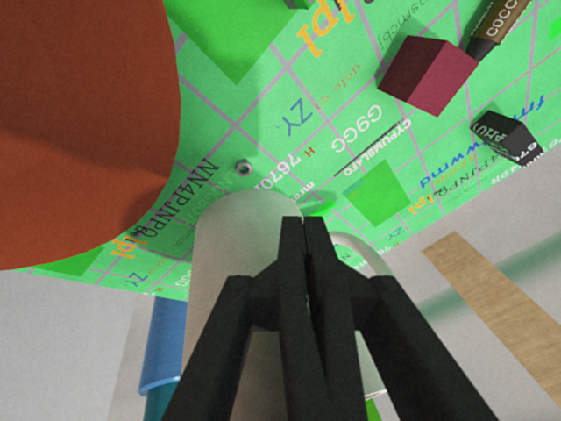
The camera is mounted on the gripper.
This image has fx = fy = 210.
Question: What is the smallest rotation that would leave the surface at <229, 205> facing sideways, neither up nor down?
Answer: 3 degrees

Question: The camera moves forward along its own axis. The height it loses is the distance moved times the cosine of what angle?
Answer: 45 degrees

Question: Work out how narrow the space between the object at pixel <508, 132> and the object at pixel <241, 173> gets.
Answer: 16.7 cm

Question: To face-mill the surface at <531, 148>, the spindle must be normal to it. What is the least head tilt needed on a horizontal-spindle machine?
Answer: 90 degrees

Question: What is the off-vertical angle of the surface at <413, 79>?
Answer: 0 degrees

